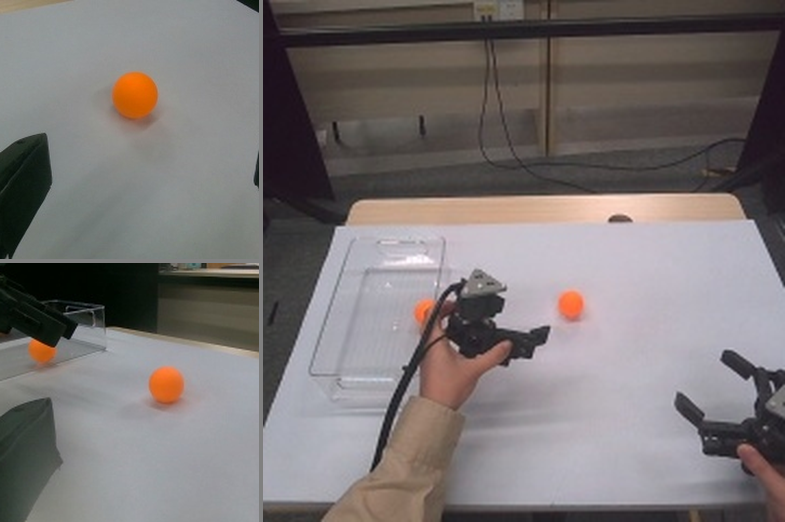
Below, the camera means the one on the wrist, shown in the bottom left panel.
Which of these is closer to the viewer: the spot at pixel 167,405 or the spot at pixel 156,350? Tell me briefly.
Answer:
That's the spot at pixel 167,405.
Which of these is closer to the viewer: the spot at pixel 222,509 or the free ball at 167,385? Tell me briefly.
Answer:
That's the spot at pixel 222,509.
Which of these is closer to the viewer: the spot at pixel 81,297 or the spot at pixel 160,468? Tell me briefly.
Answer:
That's the spot at pixel 160,468.
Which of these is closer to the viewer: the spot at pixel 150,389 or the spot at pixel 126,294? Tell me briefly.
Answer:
That's the spot at pixel 150,389.
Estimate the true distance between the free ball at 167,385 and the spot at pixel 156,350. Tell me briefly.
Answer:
212 mm or so.
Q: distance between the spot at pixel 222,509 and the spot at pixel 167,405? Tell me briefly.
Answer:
Straight line: 152 mm.
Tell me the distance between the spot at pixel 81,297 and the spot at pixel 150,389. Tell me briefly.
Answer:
It comes to 863 mm.
